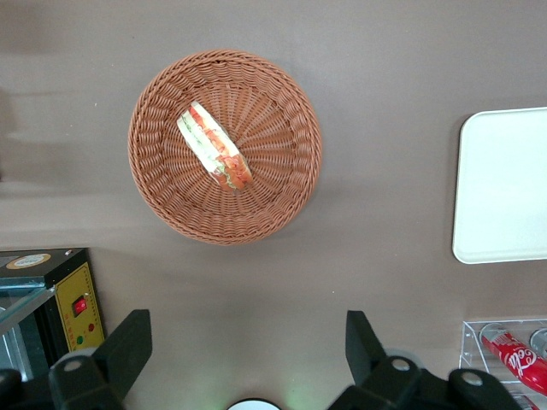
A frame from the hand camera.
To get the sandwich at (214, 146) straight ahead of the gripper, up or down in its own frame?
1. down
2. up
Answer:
2
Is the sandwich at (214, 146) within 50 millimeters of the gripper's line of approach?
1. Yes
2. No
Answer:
2
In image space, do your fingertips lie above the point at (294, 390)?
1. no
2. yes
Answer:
2
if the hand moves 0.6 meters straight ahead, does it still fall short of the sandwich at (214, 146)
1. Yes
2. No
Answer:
2
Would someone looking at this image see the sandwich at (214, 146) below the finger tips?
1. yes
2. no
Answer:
2
